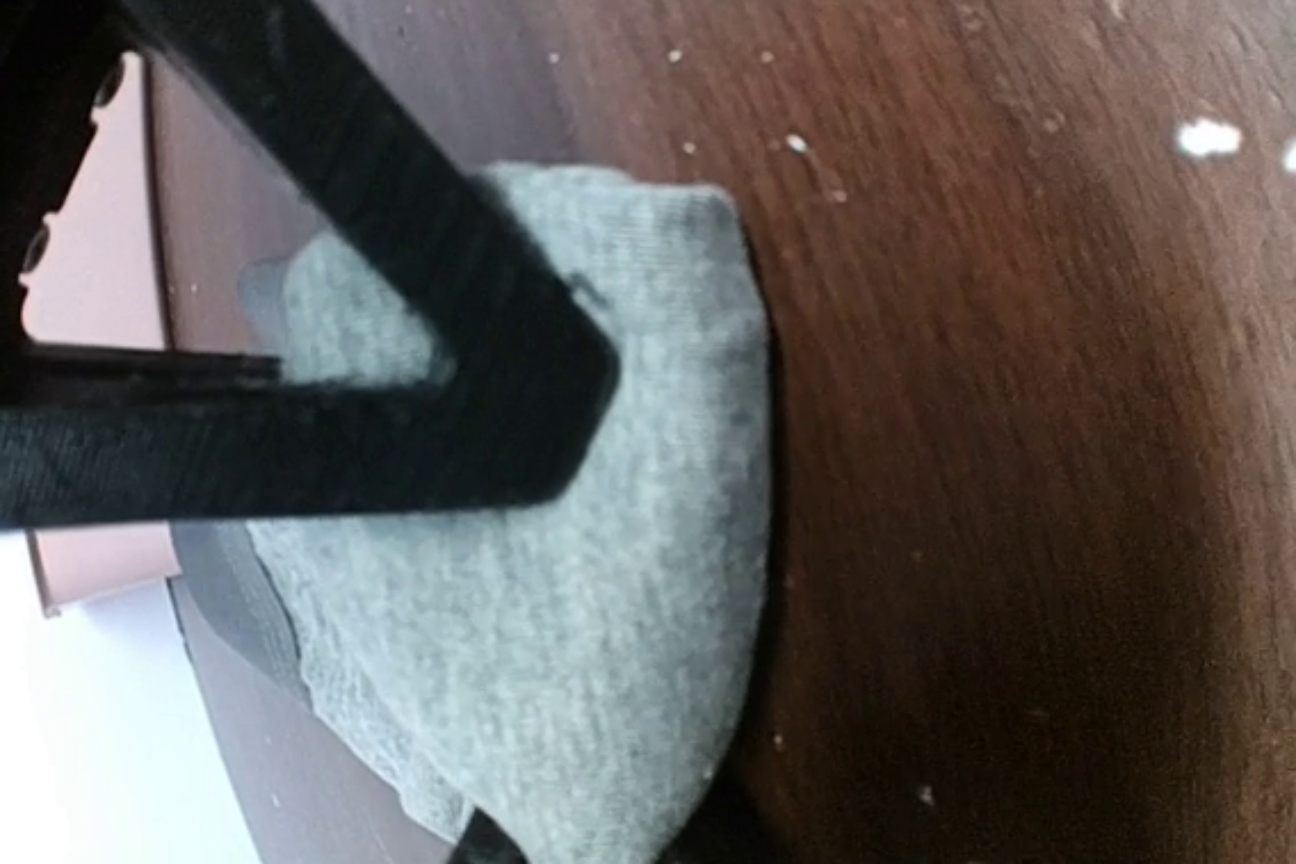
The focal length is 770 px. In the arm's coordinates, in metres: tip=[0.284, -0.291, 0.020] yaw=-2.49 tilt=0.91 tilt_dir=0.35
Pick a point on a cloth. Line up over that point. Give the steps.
Cloth: pixel (532, 666)
Going straight down, the gripper lands at: (649, 757)
Offset right in the image ≈ 0.011 m (as if seen from straight overhead; perspective puts the point's pixel left of the landing spot)
Offset up in the image ≈ 0.031 m
Image right, in the arm's axes = (cos(yaw), sin(yaw)) = (cos(-2.49), sin(-2.49)) = (-0.795, -0.606)
Image up, in the arm's axes = (-sin(yaw), cos(yaw)) = (0.606, -0.795)
Move = offset right · image right + offset up · image up = 0.011 · (-0.795, -0.606) + 0.031 · (0.606, -0.795) = (0.010, -0.031) m
Goal = tip + move = (0.284, -0.291) + (0.010, -0.031) = (0.294, -0.322) m
Length of the move = √(0.010² + (-0.031)²) = 0.033 m
Lined up to begin with (within 0.02 m)? 0.033 ≥ 0.02, so no
